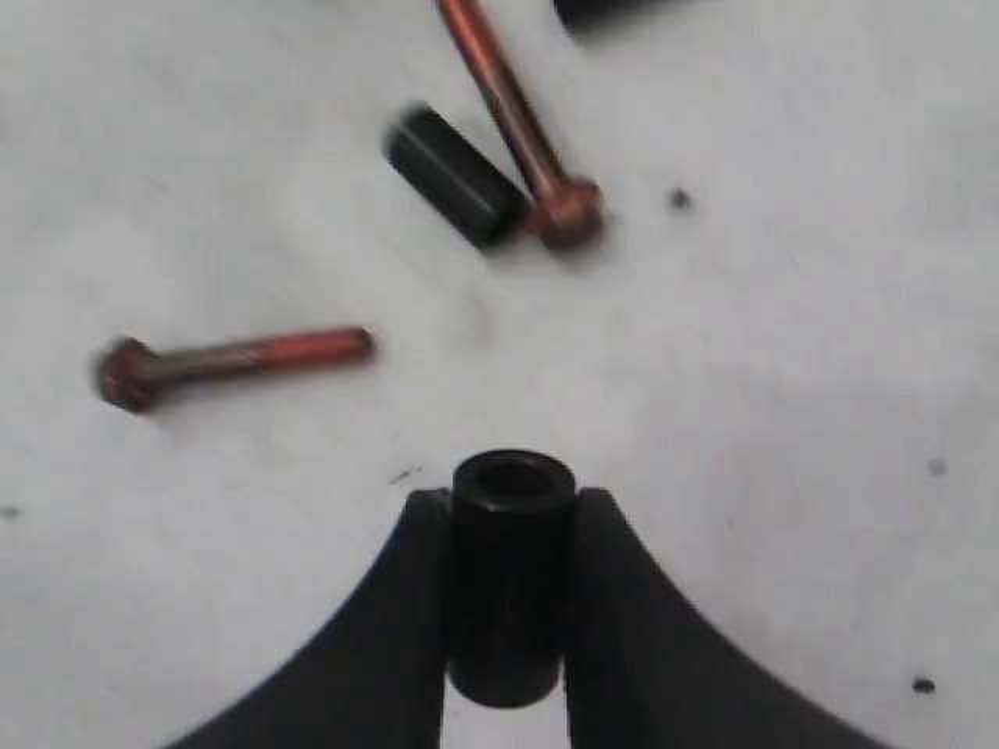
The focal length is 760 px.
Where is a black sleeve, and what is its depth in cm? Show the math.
Pixel: (508, 601)
Endpoints: (491, 706), (521, 450)
Span in the image = √((521 − 491)² + (706 − 450)²) = 258 px
Actual span ≈ 3.5 cm
Depth = focal length × actual span ÷ span in the image = 760 × 3.5 ÷ 258 = 10.3 cm
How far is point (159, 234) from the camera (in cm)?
22.3
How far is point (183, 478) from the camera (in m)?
0.215
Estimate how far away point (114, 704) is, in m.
0.212
